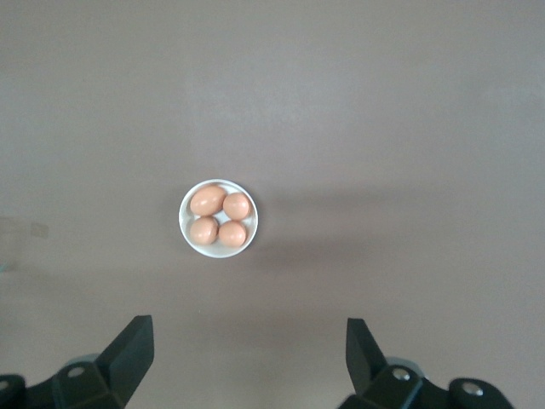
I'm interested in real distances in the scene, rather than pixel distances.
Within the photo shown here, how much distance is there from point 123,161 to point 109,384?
476mm

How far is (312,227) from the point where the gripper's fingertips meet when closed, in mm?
382

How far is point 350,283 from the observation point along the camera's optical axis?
551 millimetres

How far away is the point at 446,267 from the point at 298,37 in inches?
17.15

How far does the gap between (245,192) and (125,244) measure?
0.231 m

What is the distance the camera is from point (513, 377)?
564 millimetres

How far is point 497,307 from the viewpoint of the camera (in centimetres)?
54.8

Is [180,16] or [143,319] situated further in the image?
[180,16]

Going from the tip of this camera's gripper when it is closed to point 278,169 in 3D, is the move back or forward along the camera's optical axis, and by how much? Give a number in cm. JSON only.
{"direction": "forward", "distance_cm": 36.1}

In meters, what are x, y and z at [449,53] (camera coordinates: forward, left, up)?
(0.487, -0.260, 0.228)

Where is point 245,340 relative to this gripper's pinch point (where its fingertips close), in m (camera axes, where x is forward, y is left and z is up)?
(0.410, 0.040, -0.175)

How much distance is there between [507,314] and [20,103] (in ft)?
2.849

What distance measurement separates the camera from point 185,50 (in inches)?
19.62

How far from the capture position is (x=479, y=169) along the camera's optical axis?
51.4 centimetres

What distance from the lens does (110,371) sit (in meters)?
0.112

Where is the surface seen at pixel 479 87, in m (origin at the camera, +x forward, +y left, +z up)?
(0.494, -0.309, 0.179)

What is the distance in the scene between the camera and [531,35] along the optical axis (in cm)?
47.9

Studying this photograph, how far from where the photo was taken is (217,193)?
500 millimetres

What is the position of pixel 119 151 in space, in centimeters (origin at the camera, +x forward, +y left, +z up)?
(52.7, 24.9, 8.8)

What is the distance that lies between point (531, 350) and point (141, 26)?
824 mm

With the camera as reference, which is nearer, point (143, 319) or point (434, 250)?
point (143, 319)

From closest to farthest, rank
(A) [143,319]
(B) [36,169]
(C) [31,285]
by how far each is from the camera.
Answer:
1. (A) [143,319]
2. (B) [36,169]
3. (C) [31,285]

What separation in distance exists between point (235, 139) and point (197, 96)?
3.41 inches

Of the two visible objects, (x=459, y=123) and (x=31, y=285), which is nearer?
(x=459, y=123)

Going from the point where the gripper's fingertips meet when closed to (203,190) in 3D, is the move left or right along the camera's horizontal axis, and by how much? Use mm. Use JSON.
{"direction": "left", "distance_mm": 97}

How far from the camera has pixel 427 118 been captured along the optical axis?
504 mm

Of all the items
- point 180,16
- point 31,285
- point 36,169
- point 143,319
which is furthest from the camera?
point 31,285
